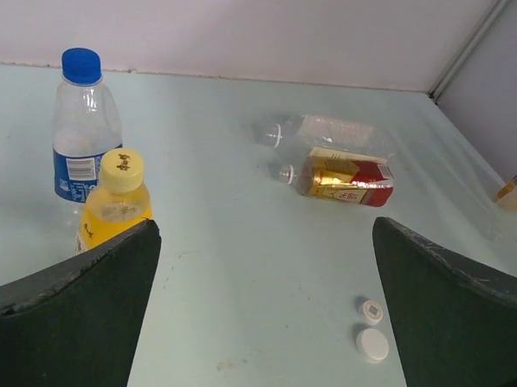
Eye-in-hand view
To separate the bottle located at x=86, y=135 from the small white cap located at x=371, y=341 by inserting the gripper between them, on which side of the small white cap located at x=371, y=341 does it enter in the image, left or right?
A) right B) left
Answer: B
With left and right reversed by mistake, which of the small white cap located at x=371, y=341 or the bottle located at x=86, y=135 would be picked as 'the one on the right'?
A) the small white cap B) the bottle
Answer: B
